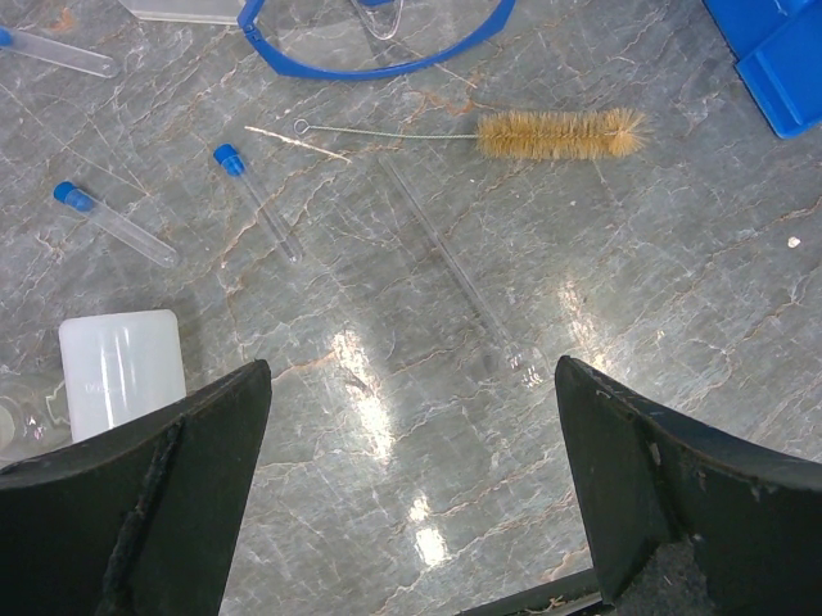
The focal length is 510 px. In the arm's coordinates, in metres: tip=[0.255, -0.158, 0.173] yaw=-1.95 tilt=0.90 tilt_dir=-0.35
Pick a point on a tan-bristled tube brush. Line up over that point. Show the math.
Tan-bristled tube brush: at (534, 135)
Going straight down, the gripper lands at: (424, 345)
Gap right in the image ~ 0.065 m
Gap up in the image ~ 0.122 m
Image right, in the arm's axes = (cos(yaw), sin(yaw)) = (cos(-1.95), sin(-1.95)) = (-0.370, -0.929)
Image up, in the arm's axes = (-sin(yaw), cos(yaw)) = (0.929, -0.370)
Move = gap right * image right + gap up * image up = 0.065 * (-0.370, -0.929) + 0.122 * (0.929, -0.370) = (0.089, -0.106) m
Target = tip + move = (0.255, -0.158) + (0.089, -0.106) = (0.344, -0.264) m
Length of the move = sqrt(0.089**2 + (-0.106)**2) = 0.138 m
Lined up before moving (within 0.02 m)? 0.138 >= 0.02, so no
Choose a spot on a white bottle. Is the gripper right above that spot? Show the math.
White bottle: at (121, 358)
Going straight down, the gripper lands at: (424, 345)
Gap right in the image ~ -0.164 m
Gap up in the image ~ -0.005 m
Image right, in the arm's axes = (cos(yaw), sin(yaw)) = (cos(-1.95), sin(-1.95)) = (-0.370, -0.929)
Image up, in the arm's axes = (-sin(yaw), cos(yaw)) = (0.929, -0.370)
Move = gap right * image right + gap up * image up = -0.164 * (-0.370, -0.929) + (-0.005) * (0.929, -0.370) = (0.056, 0.154) m
Target = tip + move = (0.255, -0.158) + (0.056, 0.154) = (0.311, -0.004) m
Length of the move = sqrt(0.056**2 + 0.154**2) = 0.164 m
Lined up (within 0.02 m)? 0.164 >= 0.02, so no
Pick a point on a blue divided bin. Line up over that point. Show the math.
Blue divided bin: at (775, 35)
Going straight down, the gripper lands at: (424, 345)
Gap right in the image ~ 0.189 m
Gap up in the image ~ 0.167 m
Image right, in the arm's axes = (cos(yaw), sin(yaw)) = (cos(-1.95), sin(-1.95)) = (-0.370, -0.929)
Image up, in the arm's axes = (-sin(yaw), cos(yaw)) = (0.929, -0.370)
Move = gap right * image right + gap up * image up = 0.189 * (-0.370, -0.929) + 0.167 * (0.929, -0.370) = (0.085, -0.237) m
Target = tip + move = (0.255, -0.158) + (0.085, -0.237) = (0.340, -0.395) m
Length of the move = sqrt(0.085**2 + (-0.237)**2) = 0.252 m
Lined up before moving (within 0.02 m)? 0.252 >= 0.02, so no
